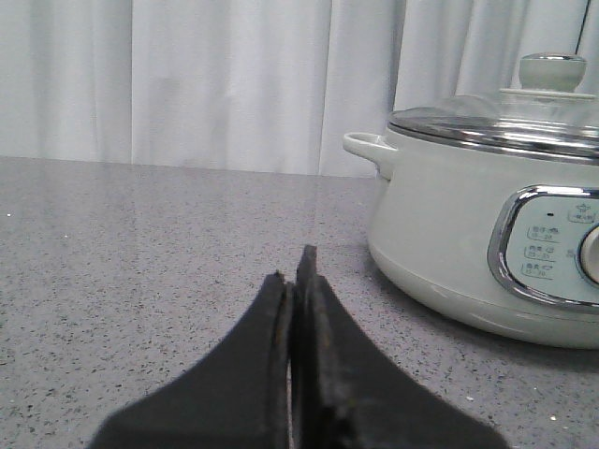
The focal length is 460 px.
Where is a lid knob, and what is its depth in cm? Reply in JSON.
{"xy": [544, 70], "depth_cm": 34.9}
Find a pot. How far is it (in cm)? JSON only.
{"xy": [483, 229], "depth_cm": 29.3}
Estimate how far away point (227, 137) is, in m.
0.790
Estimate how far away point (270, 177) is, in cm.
77.8
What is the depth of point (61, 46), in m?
0.724
